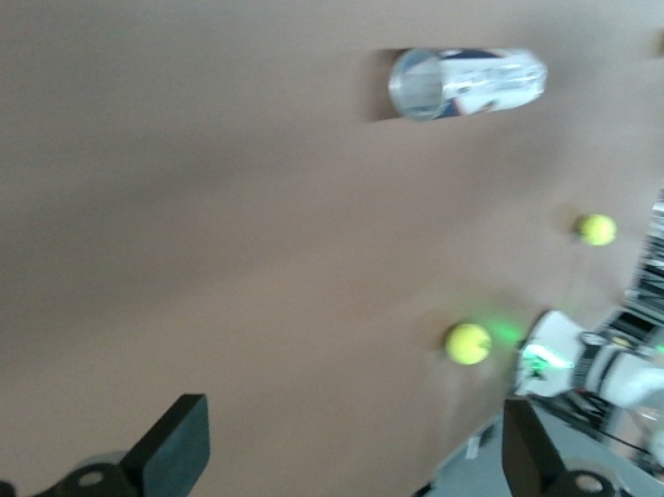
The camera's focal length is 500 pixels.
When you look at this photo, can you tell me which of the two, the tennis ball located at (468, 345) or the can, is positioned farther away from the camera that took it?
The tennis ball.
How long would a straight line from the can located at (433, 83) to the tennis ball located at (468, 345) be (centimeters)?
About 45.8 cm.
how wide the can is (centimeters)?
About 6.9 cm.
